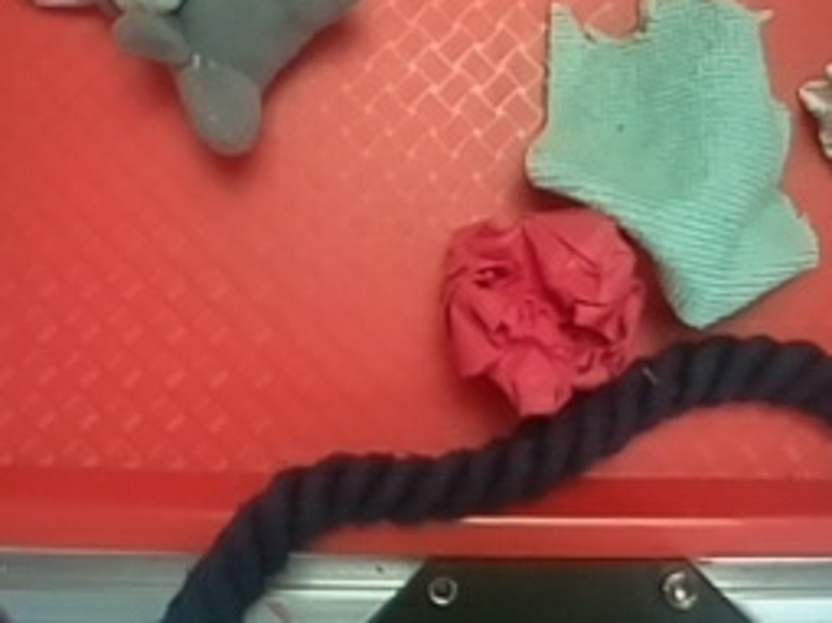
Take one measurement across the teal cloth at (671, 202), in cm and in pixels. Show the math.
Actual size ≈ 7.9 cm
Endpoints: (636, 31), (697, 328)
Apparent size = √((697 − 636)² + (328 − 31)²) = 303 px
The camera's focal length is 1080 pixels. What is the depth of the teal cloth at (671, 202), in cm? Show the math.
Depth = focal length × actual size / apparent size = 1080 × 7.9 / 303 = 28.2 cm
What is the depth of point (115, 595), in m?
0.281
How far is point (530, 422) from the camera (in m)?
0.267
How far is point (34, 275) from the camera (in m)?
0.284
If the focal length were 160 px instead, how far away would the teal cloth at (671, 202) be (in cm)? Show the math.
Depth = focal length × actual size / apparent size = 160 × 7.9 / 303 = 4.2 cm
